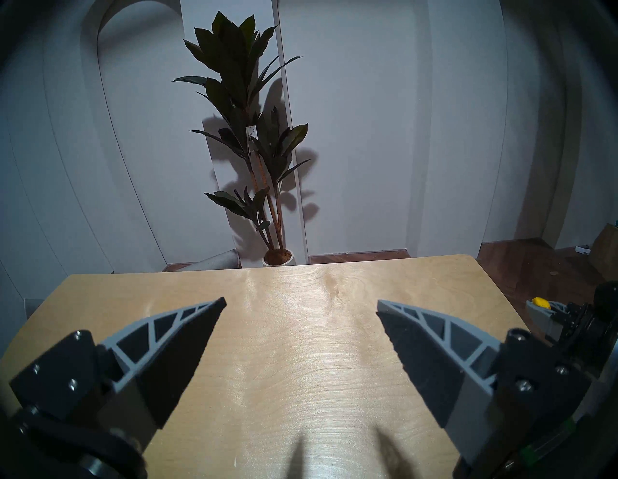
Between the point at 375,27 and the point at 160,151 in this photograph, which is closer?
the point at 375,27

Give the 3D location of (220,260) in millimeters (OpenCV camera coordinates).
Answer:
(-584, 156, 1627)

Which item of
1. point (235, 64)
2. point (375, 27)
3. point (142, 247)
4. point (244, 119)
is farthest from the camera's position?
point (142, 247)

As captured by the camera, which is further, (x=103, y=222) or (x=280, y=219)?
(x=103, y=222)

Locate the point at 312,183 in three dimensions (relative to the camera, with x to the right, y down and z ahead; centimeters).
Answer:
(6.4, -38.4, 163.6)

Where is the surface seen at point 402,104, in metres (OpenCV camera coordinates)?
(0.606, -0.816, 1.340)

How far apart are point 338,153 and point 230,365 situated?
1.430 meters

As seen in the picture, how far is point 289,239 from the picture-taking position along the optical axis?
1643mm

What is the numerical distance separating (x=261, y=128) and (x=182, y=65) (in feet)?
2.419

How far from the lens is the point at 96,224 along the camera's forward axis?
1.662 m

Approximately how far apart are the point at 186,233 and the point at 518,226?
9.058ft

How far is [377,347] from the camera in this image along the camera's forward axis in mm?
362

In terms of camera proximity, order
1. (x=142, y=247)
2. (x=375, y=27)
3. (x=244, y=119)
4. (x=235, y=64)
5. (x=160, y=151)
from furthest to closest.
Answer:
1. (x=142, y=247)
2. (x=160, y=151)
3. (x=375, y=27)
4. (x=244, y=119)
5. (x=235, y=64)

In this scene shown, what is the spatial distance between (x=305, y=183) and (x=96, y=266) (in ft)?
6.064

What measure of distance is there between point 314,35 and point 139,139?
1.353 meters

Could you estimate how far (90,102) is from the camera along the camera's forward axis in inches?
48.10

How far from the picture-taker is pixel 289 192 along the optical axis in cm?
147.5

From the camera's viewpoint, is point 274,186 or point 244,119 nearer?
point 244,119

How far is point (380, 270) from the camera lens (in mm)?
519

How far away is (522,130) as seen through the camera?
132.6 cm

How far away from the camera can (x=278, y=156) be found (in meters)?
1.241

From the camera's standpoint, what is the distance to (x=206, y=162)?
62.50 inches

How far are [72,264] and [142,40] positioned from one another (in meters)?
1.656
